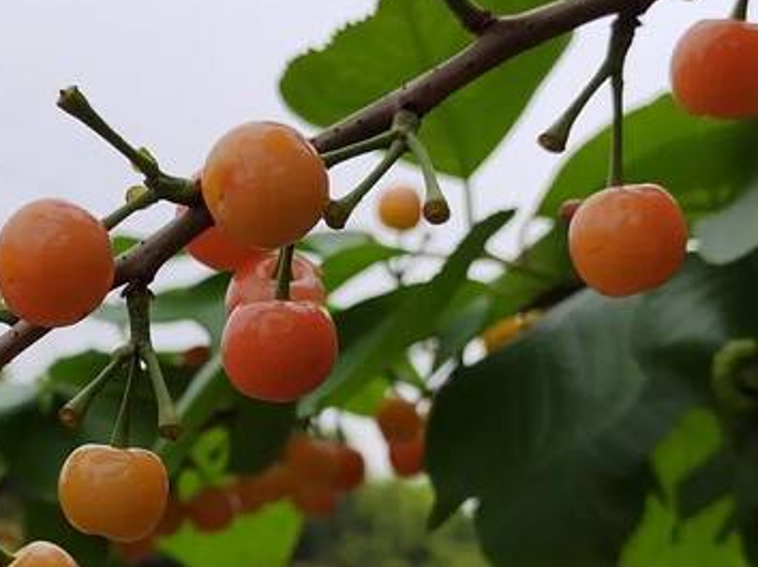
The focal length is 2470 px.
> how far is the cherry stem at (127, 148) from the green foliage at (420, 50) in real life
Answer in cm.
15.3
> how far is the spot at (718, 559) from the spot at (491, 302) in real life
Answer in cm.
13.3
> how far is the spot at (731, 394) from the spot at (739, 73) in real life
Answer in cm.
14.3
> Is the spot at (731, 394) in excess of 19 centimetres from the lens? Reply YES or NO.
YES
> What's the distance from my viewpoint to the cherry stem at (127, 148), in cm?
26.6
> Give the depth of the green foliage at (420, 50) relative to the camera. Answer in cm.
40.8
